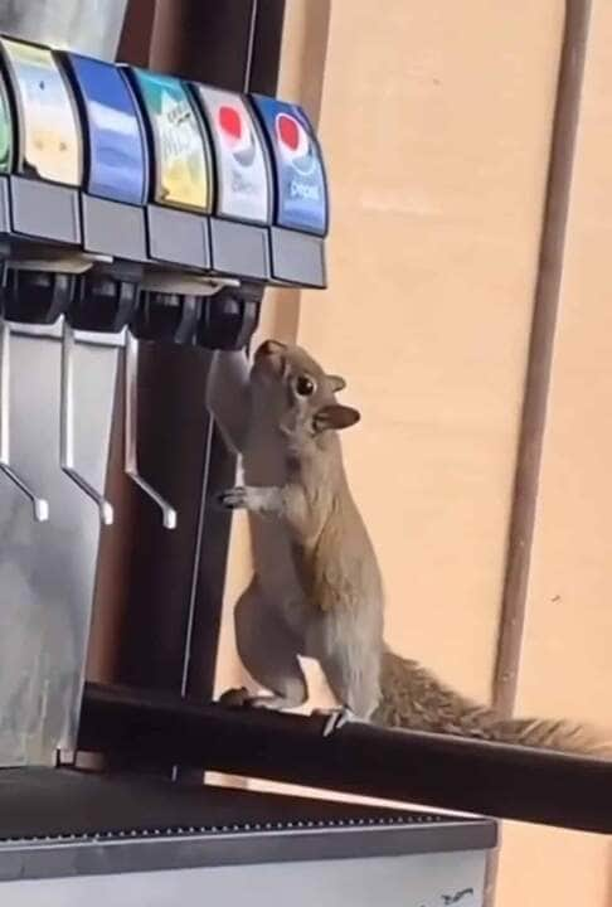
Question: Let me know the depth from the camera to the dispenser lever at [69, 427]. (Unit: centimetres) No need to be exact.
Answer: approximately 182 centimetres

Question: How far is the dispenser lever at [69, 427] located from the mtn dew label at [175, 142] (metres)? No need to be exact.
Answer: approximately 0.19 metres

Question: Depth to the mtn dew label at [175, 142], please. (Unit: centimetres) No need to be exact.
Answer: approximately 174 centimetres

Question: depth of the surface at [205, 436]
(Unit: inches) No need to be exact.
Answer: approximately 94 inches

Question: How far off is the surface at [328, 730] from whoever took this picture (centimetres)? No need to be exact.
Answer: approximately 185 centimetres

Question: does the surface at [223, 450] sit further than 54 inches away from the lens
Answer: yes

